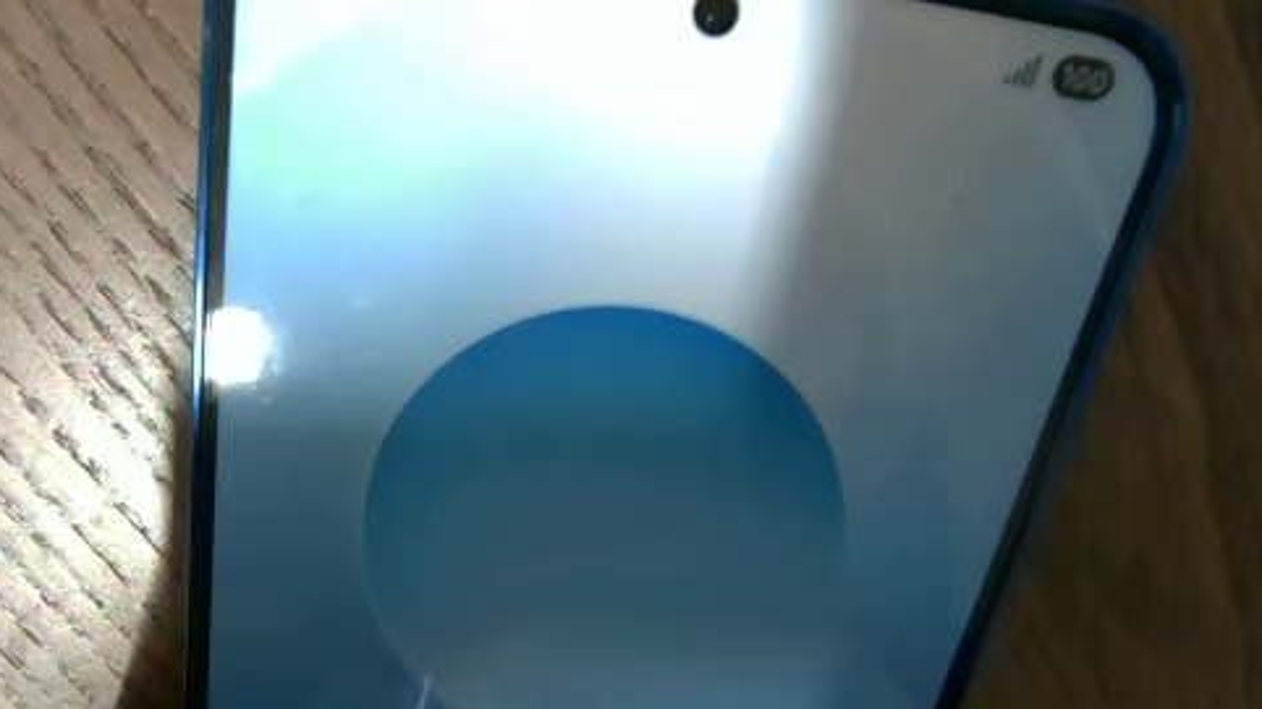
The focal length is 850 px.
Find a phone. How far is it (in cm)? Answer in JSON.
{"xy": [666, 262], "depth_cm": 7.6}
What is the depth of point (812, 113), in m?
0.072
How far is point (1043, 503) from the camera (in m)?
0.086
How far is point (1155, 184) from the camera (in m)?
0.075
